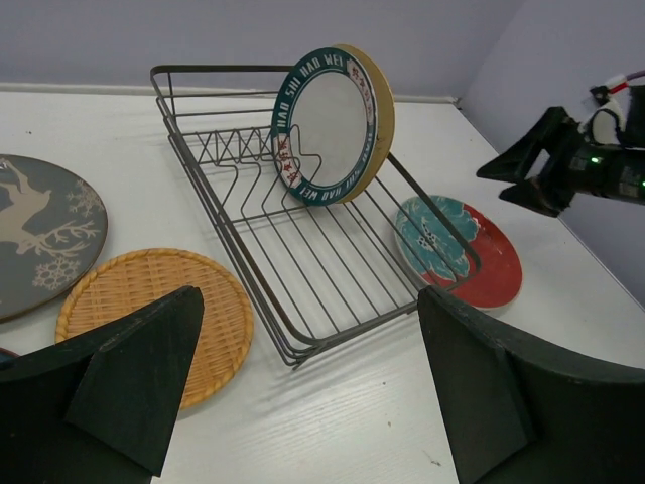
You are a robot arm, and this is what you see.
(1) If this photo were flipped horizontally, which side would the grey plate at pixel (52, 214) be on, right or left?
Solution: Right.
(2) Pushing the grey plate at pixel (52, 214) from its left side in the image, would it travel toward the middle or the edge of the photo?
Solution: The middle.
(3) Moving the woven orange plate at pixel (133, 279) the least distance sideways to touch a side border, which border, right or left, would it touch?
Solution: Left.
